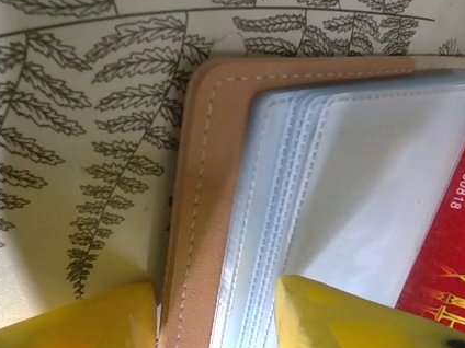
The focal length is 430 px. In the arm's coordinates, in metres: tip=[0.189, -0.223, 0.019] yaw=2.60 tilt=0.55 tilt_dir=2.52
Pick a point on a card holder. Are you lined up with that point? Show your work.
Card holder: at (222, 93)
Going straight down, the gripper lands at: (211, 293)
Error right in the image ≈ 0.003 m
Error up in the image ≈ 0.047 m
Image right, in the arm's axes = (cos(yaw), sin(yaw)) = (cos(2.60), sin(2.60)) = (-0.857, 0.516)
Image up, in the arm's axes = (-sin(yaw), cos(yaw)) = (-0.516, -0.857)
Move = error right × image right + error up × image up = 0.003 × (-0.857, 0.516) + 0.047 × (-0.516, -0.857) = (-0.027, -0.039) m
New position = tip + move = (0.189, -0.223) + (-0.027, -0.039) = (0.162, -0.262) m
Distance to move = √((-0.027)² + (-0.039)²) = 0.047 m
Lined up (within 0.02 m)? 0.047 ≥ 0.02, so no
